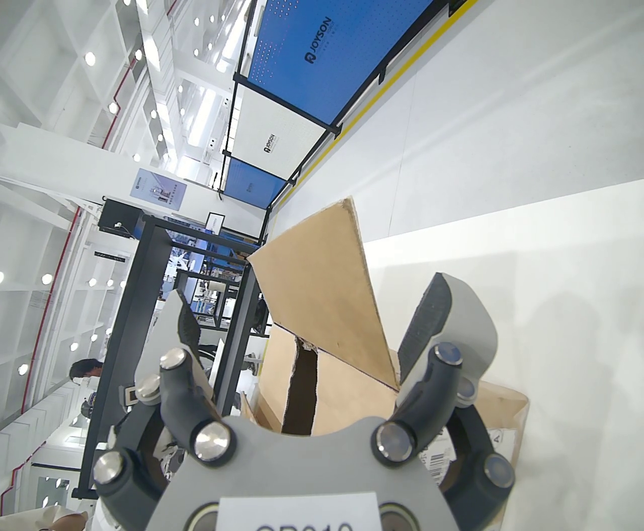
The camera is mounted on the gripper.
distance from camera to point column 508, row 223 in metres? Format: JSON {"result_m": 0.262}
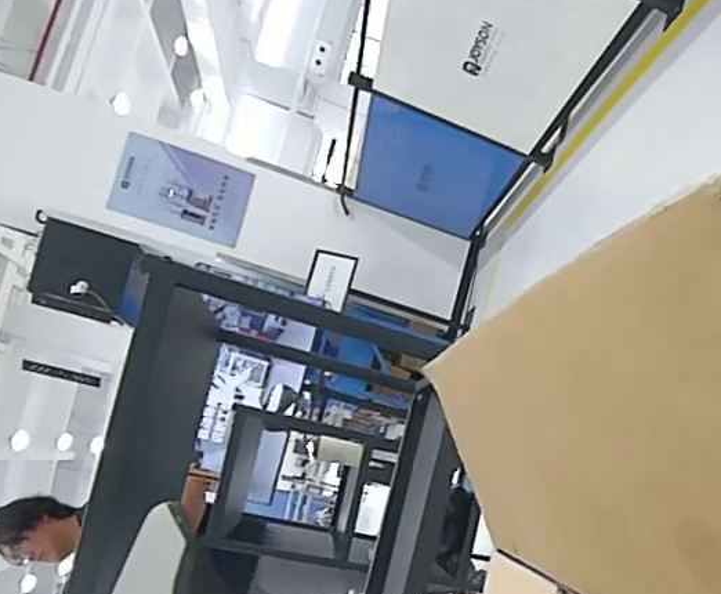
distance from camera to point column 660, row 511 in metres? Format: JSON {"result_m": 0.157}
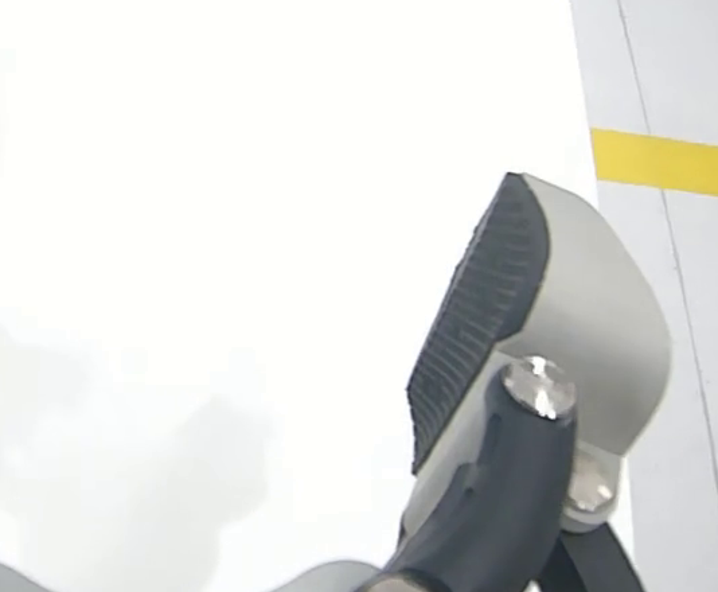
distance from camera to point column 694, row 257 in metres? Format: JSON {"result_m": 1.131}
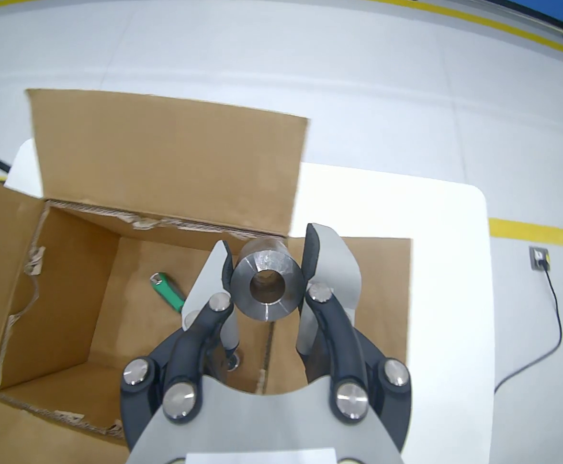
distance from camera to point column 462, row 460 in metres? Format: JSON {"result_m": 0.349}
